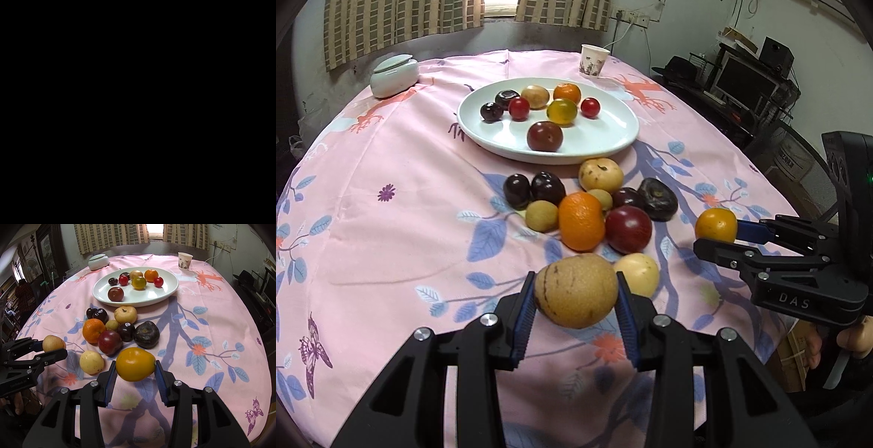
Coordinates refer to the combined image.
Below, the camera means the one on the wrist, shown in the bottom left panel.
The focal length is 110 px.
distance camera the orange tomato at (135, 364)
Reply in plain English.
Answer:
Around 9.8 centimeters.
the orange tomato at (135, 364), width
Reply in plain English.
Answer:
Approximately 4.1 centimeters.
